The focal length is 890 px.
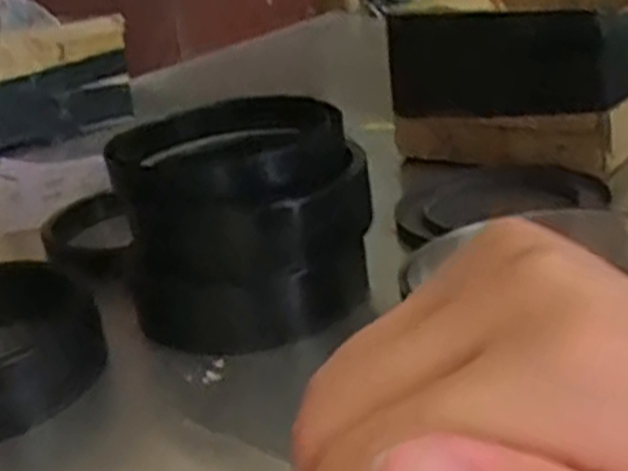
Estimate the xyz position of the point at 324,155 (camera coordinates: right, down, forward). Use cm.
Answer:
(0.9, -6.4, 70.4)

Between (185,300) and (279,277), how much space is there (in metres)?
0.07

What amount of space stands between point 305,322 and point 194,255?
0.312 feet

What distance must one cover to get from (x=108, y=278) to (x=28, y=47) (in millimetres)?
577

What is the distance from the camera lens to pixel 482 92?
102.7 cm

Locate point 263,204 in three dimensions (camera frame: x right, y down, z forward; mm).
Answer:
(-37, -22, 643)

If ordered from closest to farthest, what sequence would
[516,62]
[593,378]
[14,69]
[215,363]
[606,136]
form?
[593,378]
[215,363]
[606,136]
[516,62]
[14,69]

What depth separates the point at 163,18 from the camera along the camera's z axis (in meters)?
1.54

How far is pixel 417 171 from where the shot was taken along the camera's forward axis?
1.00 metres

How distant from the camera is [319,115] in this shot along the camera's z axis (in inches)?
28.45

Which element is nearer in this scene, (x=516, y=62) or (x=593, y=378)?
(x=593, y=378)

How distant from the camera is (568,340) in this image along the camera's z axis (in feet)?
0.47

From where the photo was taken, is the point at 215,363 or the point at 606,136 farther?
the point at 606,136

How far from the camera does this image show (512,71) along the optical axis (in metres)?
0.98

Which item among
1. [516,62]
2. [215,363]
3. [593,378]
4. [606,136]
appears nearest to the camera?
[593,378]

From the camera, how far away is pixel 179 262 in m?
0.65

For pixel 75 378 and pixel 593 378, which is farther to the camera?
pixel 75 378

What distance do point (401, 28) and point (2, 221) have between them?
0.50m

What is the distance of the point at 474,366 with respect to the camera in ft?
0.49

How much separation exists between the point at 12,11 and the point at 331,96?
0.73 meters

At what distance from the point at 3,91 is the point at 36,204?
233 mm

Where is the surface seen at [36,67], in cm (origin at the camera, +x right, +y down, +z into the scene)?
(-37.2, -22.5, 118.6)

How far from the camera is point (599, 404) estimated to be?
0.470 ft
